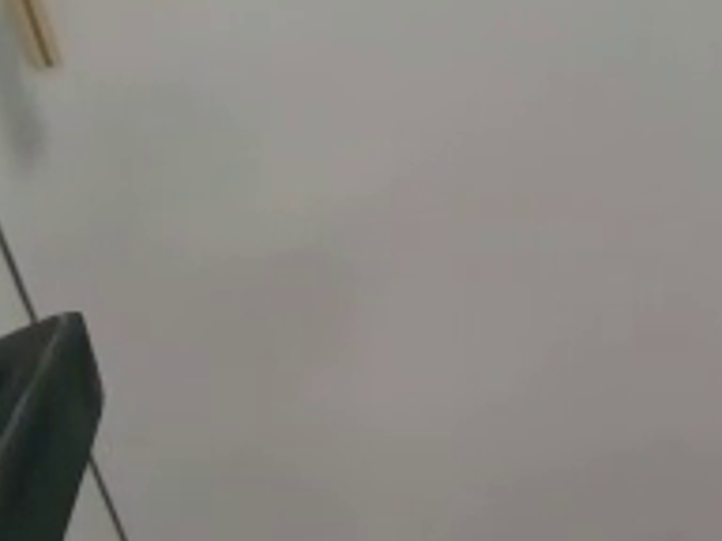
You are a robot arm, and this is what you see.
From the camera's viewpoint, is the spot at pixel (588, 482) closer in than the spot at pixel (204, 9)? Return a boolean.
false
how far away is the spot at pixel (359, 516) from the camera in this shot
0.480 m
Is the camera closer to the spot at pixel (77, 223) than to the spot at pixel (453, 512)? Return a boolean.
true
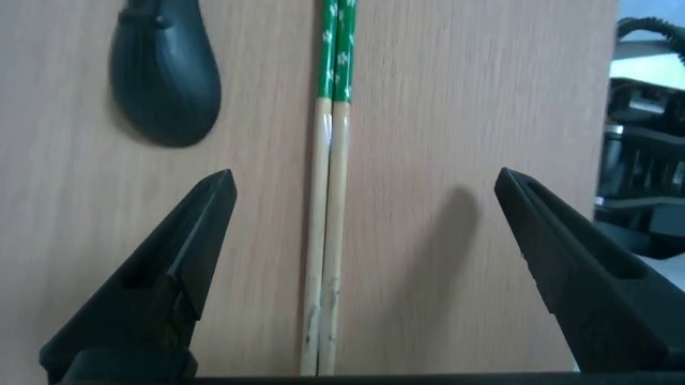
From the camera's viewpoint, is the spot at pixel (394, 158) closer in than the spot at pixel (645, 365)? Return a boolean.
false
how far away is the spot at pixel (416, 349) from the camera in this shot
0.143 m
